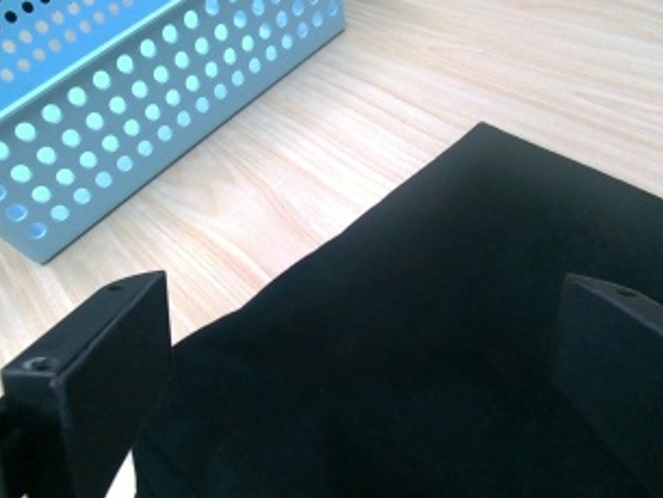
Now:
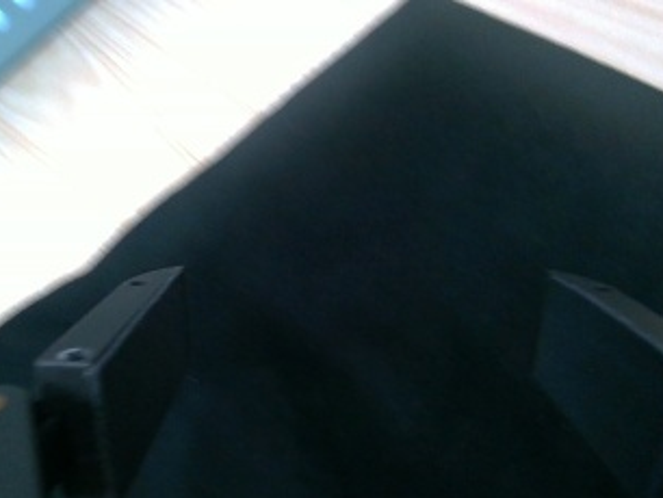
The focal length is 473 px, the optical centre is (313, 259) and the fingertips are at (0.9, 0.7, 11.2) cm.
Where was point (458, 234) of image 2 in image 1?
[517, 294]
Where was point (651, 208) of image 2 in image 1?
[659, 278]
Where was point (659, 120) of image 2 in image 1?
[662, 218]
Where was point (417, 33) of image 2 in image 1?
[480, 152]
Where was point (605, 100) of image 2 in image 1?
[621, 203]
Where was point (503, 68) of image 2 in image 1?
[545, 178]
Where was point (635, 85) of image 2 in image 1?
[643, 194]
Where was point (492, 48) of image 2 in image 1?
[536, 165]
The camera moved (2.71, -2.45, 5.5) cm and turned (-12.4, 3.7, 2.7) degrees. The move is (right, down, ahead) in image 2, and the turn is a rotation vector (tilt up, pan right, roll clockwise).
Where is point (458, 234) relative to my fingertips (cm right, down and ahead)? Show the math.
Same point in image 1: (517, 294)
Lens distortion: small
With the camera's turn undone = (517, 294) rotated by (12.4, -3.7, -2.7) degrees = (482, 183)
Disparity in y = 183 - 234 = -51 px
Pixels from centre = 183 - 259 = -76 px
Depth = (focal length * move down - pixels from centre * move ahead) / disparity = (473 * (-2.45) - (-76) * 5.5) / (-51) = (-1158.85 - (-418)) / (-51) = -740.85 / (-51) = 14.5 cm
Right of the camera = (x - centre x) * depth / focal length = (458 - 313) * 14.5 / 473 = 4.4 cm
Down from the camera = (y - centre y) * depth / focal length = (234 - 259) * 14.5 / 473 = -0.8 cm
From the fingertips = (right, down, depth) - fingertips = (4.4, -0.8, 14.5) - (0.9, 0.7, 11.2) = (3.5, -1.5, 3.3) cm
Between the fingers? no
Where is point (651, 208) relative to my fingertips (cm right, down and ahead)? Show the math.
Same point in image 1: (659, 278)
Lens distortion: small
With the camera's turn undone = (659, 278) rotated by (12.4, -3.7, -2.7) degrees = (618, 161)
Disparity in y = 161 - 208 = -47 px
Pixels from centre = 161 - 259 = -98 px
Depth = (focal length * move down - pixels from centre * move ahead) / disparity = (473 * (-2.45) - (-98) * 5.5) / (-47) = (-1158.85 - (-539)) / (-47) = -619.85 / (-47) = 13.2 cm
Right of the camera = (x - centre x) * depth / focal length = (651 - 313) * 13.2 / 473 = 9.4 cm
Down from the camera = (y - centre y) * depth / focal length = (208 - 259) * 13.2 / 473 = -1.4 cm
From the fingertips = (right, down, depth) - fingertips = (9.4, -1.4, 13.2) - (0.9, 0.7, 11.2) = (8.5, -2.1, 2.0) cm
Between the fingers? no
